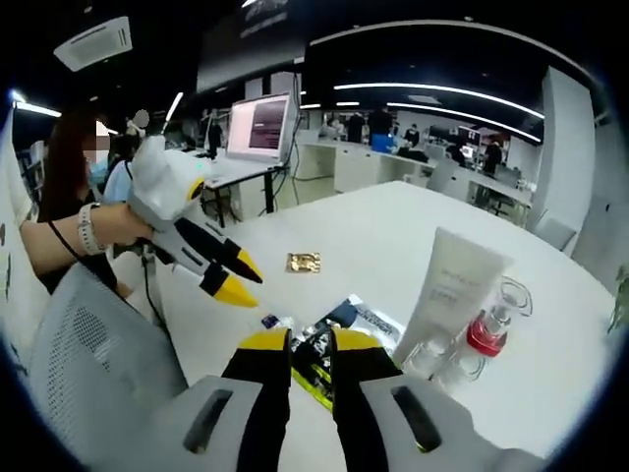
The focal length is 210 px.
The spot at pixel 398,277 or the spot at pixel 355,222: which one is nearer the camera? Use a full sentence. Depth-wise, of the spot at pixel 398,277 and the spot at pixel 355,222, the nearer is the spot at pixel 398,277.
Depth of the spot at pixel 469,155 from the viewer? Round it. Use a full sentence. In this image, the depth of the spot at pixel 469,155 is roughly 11ft.
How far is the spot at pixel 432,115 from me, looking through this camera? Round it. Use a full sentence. The z-distance from the camera to the spot at pixel 432,115 is 13ft.
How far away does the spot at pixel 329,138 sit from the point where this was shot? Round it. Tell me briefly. The scene depth at the spot at pixel 329,138 is 13ft.
